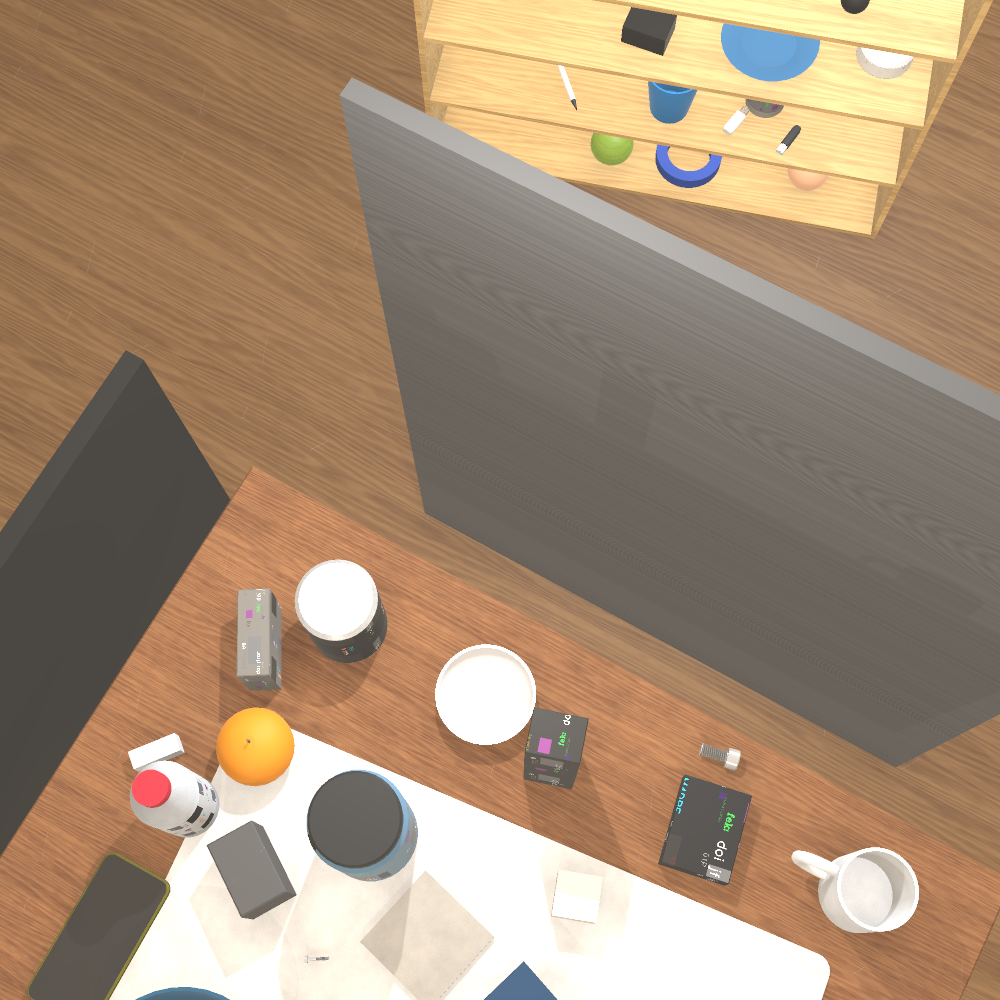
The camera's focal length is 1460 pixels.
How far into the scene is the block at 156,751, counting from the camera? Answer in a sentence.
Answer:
In camera coordinates, the block at 156,751 has a depth of 4.4 feet.
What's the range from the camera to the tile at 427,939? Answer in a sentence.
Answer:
The distance from the camera to the tile at 427,939 is 4.3 feet.
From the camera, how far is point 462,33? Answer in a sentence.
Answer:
The estimated depth of point 462,33 from the camera is 7.3 feet.
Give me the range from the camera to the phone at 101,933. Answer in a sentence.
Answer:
From the lens, the phone at 101,933 is about 4.3 feet away.
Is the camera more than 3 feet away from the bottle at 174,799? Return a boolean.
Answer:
True
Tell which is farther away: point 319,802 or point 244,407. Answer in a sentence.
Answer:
Comparing how far point 319,802 and point 244,407 are from the camera, the farther is point 244,407.
